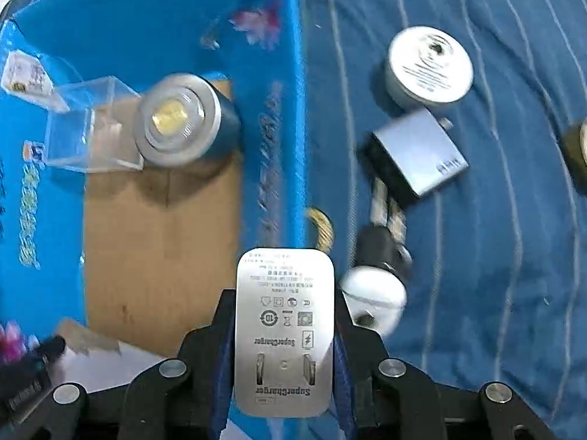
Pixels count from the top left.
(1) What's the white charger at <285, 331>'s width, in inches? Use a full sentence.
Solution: From the image, the width of the white charger at <285, 331> is estimated at 1.1 in.
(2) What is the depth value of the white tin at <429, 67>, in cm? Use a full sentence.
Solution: The camera sees the white tin at <429, 67> at a depth of 25.0 cm.
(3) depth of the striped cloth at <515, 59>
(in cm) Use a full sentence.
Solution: From where the picture was taken, the striped cloth at <515, 59> is about 26.3 cm away.
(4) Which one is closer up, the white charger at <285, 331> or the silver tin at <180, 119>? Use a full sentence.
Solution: Of the two, the white charger at <285, 331> and the silver tin at <180, 119>, the one nearest the camera is the white charger.
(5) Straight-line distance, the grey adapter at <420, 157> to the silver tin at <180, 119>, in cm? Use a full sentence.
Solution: Taking depth into account, the grey adapter at <420, 157> and the silver tin at <180, 119> are 16.9 cm apart.
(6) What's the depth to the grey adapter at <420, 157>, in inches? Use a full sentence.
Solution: In this image, the depth of the grey adapter at <420, 157> is roughly 9.4 in.
